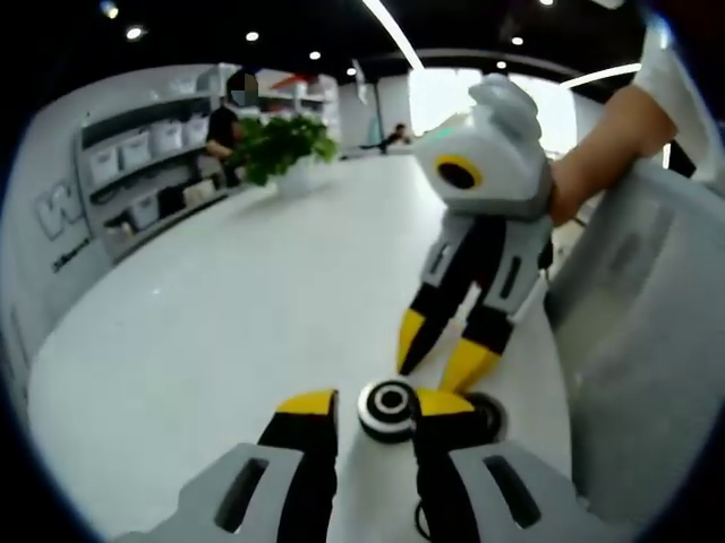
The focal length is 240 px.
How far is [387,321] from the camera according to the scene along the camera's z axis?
0.712ft

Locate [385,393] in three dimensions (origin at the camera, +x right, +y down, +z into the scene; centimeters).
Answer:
(1.0, 7.0, 13.5)

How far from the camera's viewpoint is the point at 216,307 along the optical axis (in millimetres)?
263

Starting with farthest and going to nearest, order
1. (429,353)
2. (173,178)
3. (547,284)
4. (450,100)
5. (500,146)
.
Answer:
(450,100) → (173,178) → (547,284) → (429,353) → (500,146)

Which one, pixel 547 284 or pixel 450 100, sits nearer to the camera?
pixel 547 284

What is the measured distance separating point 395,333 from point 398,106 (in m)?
5.29

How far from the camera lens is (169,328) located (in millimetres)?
232

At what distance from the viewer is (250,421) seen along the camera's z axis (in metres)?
0.14

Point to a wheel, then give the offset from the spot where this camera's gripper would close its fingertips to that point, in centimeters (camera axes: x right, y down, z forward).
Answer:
(390, 411), offset (0.8, 1.8, 0.7)

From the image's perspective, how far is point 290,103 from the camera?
2.66 m

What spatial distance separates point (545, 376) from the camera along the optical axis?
5.49 inches

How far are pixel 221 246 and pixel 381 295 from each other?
40.0 cm

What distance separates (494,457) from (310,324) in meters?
0.20

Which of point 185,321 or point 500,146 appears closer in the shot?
point 500,146

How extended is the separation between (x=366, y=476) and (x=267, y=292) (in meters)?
0.23

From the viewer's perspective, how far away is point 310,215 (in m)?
0.52

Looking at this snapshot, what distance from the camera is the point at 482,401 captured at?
4.70 inches

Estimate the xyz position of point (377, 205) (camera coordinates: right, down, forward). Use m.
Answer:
(0.019, -0.166, 0.532)
